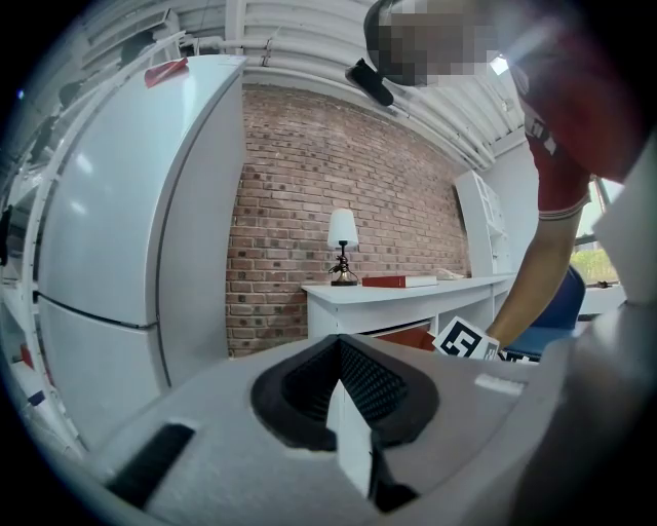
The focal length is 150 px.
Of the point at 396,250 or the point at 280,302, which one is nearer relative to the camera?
the point at 280,302

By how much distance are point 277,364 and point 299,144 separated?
1.243m

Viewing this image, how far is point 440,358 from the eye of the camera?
0.061m

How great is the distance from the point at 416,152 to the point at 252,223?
1.770 m

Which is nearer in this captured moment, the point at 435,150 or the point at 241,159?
the point at 241,159

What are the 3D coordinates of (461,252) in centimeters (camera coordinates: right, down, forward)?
(140.7, -9.5, 139.1)

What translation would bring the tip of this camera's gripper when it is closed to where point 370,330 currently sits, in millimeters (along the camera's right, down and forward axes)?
(81, 105, 223)

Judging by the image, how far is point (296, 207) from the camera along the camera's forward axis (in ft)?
2.867

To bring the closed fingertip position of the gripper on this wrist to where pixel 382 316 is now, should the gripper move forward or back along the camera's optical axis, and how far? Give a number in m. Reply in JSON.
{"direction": "forward", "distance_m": 0.229}

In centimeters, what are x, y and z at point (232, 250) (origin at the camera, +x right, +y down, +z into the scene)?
(-51.7, -5.7, 73.6)

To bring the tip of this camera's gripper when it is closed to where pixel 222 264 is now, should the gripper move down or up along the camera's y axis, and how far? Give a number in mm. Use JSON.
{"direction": "up", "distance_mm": 38}

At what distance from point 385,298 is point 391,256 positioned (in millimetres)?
833

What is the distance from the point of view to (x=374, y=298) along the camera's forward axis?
288 mm

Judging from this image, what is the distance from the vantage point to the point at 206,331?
0.411 m

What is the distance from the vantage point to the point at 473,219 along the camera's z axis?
4.215 ft

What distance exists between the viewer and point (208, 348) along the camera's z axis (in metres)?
0.407

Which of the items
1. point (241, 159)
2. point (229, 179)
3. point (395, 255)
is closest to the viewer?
point (229, 179)

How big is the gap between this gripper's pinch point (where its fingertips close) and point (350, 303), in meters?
0.221

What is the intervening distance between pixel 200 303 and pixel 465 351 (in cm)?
63.4

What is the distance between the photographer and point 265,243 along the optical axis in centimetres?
79.5

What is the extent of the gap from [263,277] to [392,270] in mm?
829

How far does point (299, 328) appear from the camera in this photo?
79.8 centimetres

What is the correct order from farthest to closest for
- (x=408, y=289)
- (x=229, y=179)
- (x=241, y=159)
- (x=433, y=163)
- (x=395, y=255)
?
(x=433, y=163) > (x=395, y=255) > (x=241, y=159) > (x=229, y=179) > (x=408, y=289)

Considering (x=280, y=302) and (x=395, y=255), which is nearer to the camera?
(x=280, y=302)

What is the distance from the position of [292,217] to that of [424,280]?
0.733 metres

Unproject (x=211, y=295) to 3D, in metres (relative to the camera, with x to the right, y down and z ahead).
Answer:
(-0.436, 0.126, 0.482)

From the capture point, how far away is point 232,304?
70.3 centimetres
